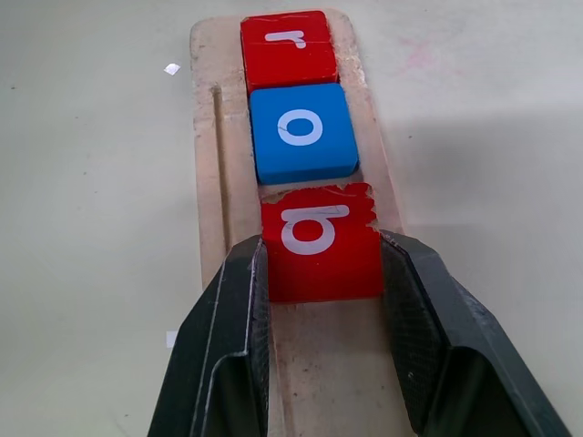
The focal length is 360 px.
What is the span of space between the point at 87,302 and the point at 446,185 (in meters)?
0.120

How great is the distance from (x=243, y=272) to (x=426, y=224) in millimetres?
68

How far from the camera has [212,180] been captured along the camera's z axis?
4.57 inches

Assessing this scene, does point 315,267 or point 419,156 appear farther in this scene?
point 419,156

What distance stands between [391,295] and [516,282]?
0.166ft

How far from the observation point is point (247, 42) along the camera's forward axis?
125 millimetres

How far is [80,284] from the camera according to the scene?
0.110 m

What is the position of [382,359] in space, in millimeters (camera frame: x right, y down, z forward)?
(26, 39, 99)

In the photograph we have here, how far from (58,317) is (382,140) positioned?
11.8 centimetres

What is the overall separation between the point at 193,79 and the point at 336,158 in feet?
0.198

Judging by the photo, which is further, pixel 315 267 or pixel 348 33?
pixel 348 33

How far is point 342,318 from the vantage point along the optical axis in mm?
103

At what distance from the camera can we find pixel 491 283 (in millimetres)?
108

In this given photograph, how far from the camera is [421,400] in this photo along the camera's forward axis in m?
0.067

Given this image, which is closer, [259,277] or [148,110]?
[259,277]

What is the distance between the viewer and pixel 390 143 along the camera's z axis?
4.94 inches

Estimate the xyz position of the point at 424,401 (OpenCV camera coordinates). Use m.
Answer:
(0.025, 0.034, 0.066)

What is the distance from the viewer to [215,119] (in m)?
0.123

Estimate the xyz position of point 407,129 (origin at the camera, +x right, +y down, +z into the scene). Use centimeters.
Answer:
(4.3, -3.1, 12.7)

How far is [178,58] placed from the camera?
13.8cm

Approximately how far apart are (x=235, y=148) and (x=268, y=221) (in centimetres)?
3.4
